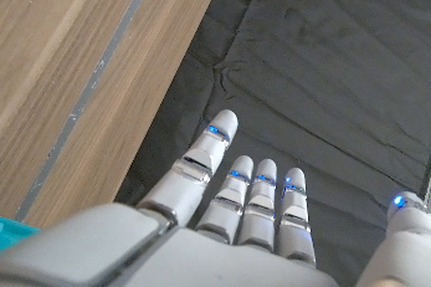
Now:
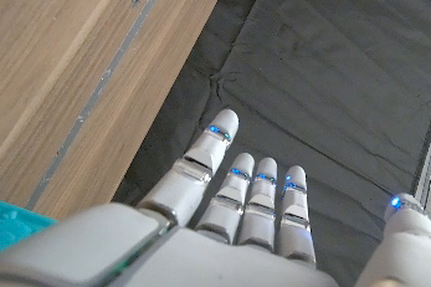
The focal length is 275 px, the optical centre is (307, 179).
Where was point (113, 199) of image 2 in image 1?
[117, 197]
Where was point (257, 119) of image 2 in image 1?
[265, 110]
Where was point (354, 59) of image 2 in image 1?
[363, 43]
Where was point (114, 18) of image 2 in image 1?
[104, 1]
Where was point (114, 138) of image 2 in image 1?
[113, 135]
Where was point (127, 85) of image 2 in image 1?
[124, 77]
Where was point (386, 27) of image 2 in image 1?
[397, 9]
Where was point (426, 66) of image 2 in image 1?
out of view
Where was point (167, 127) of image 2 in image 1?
[169, 121]
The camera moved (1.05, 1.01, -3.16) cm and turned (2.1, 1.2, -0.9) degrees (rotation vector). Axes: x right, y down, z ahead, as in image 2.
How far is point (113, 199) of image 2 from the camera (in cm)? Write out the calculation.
Match in image 1: (117, 197)
Lens distortion: small
Corrected for the turn = (117, 197) rotated by (-2.1, -1.2, 0.9) degrees = (107, 204)
Shift in x = 107 - 113 = -6 px, too small to triangulate
Depth ≈ 61.5 cm
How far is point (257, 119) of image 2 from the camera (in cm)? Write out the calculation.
Match in image 1: (265, 110)
Lens distortion: small, but non-square pixels can throw off triangulation
Depth ≈ 79.2 cm
